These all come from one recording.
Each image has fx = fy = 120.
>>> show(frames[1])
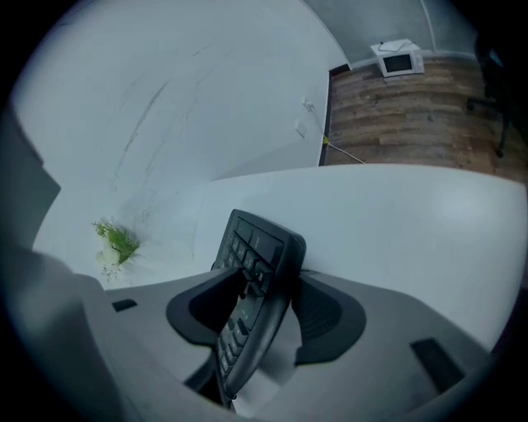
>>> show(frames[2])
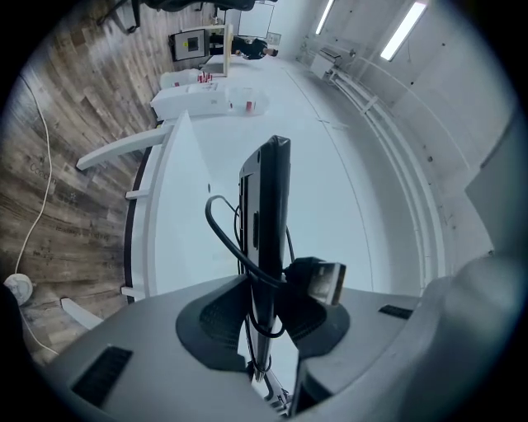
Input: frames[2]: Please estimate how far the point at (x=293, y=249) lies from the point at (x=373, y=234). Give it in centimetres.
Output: Roughly 97 cm in a straight line.
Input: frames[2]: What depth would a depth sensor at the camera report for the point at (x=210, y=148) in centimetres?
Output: The depth is 107 cm.
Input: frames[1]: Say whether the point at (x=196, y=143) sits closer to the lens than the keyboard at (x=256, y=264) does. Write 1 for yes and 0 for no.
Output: 0
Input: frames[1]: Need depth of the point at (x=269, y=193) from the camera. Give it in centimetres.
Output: Maybe 17 cm.
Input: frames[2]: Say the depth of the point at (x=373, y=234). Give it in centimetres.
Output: Somewhere near 109 cm.
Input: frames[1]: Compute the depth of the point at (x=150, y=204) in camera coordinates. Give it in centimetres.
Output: It's 33 cm away.
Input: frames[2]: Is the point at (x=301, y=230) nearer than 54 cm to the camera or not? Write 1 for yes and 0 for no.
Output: 0
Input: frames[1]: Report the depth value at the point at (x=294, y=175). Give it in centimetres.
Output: Somewhere near 14 cm.
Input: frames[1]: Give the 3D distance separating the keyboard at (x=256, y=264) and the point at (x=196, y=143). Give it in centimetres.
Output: Straight line: 48 cm.
